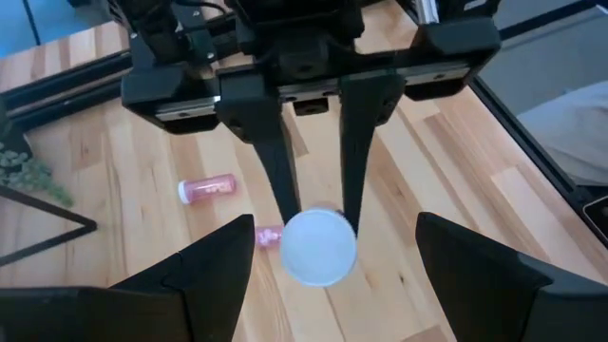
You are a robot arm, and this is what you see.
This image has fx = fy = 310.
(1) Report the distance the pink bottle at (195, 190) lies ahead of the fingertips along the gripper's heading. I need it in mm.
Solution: 237 millimeters ahead.
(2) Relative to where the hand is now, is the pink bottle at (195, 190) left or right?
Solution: I'm going with left.
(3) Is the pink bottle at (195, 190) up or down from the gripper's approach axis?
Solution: Move the gripper down.
